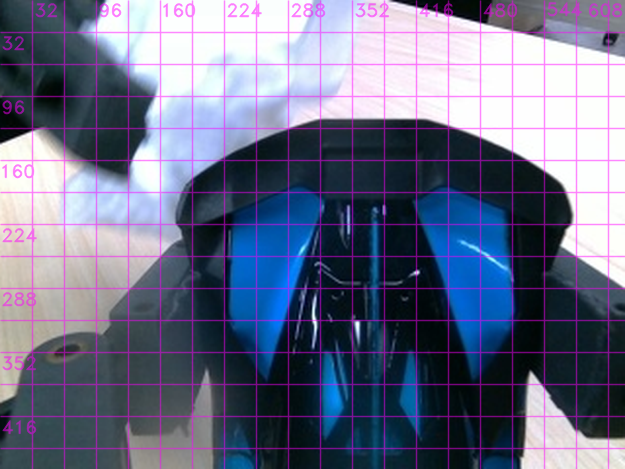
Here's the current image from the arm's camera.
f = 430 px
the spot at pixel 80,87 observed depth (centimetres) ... 8.7
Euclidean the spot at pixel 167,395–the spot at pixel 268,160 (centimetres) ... 4.1
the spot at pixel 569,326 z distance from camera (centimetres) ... 6.9
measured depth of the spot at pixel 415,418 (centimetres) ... 7.4
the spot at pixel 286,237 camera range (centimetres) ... 7.4
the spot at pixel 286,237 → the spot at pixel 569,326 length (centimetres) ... 5.0
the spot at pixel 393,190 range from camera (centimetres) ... 6.9
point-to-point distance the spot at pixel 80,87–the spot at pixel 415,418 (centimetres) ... 9.1
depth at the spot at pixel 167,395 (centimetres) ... 6.8
